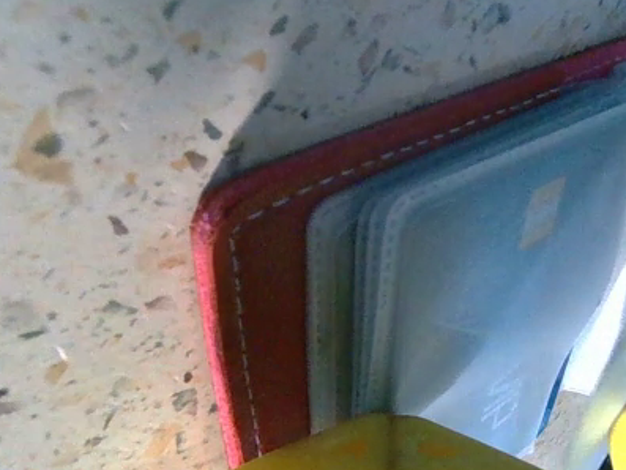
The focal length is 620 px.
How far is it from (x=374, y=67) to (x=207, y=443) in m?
0.05

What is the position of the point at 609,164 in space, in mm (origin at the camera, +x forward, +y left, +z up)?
(95, -48, 11)

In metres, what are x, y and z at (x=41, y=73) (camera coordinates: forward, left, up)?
(0.045, 0.019, 0.012)

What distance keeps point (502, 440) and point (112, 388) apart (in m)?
0.09

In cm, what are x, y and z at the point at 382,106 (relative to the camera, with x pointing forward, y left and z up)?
(7.0, -0.8, 1.5)

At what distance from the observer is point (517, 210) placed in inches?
3.30

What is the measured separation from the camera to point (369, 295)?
74 millimetres

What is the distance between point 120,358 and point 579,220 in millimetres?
73

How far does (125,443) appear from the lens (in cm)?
7.3

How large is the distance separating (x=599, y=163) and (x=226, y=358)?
0.212 ft

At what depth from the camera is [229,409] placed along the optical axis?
75mm

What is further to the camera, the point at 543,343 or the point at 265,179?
the point at 543,343

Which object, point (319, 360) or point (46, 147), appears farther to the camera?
point (319, 360)

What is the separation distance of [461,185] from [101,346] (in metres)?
0.04

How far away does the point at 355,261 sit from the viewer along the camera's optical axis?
0.237ft

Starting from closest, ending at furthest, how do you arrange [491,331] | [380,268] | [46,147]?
[46,147], [380,268], [491,331]

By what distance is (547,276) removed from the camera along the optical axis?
0.10 meters

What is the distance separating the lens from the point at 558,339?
0.12m

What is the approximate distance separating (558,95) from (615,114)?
10 millimetres

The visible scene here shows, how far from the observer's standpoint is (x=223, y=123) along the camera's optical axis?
2.26 inches

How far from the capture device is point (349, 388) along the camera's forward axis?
0.09 meters

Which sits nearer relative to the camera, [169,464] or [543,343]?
[169,464]

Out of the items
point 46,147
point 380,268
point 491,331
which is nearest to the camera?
point 46,147
